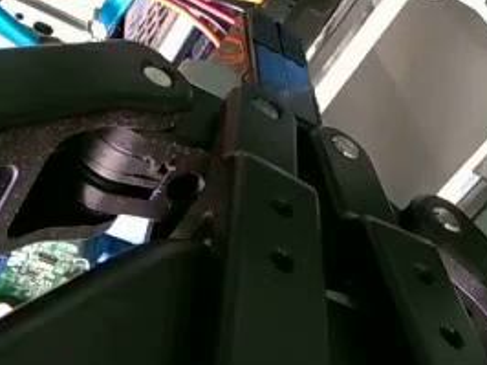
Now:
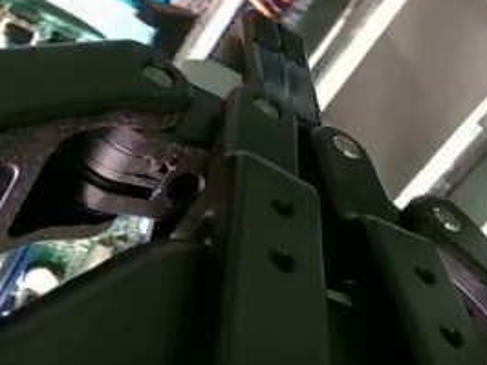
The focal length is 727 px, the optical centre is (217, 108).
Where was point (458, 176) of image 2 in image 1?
hidden
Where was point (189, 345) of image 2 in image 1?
on the gripper
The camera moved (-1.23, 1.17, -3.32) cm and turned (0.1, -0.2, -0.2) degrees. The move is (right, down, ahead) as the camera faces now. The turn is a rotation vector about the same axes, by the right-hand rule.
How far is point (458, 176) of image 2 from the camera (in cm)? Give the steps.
Match in image 1: hidden, so can't triangulate
Depth by eye ≈ 22.1 cm
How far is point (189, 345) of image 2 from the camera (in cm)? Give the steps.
Match in image 1: it moves with the camera, so can't triangulate
Depth by eye ≈ 7.7 cm
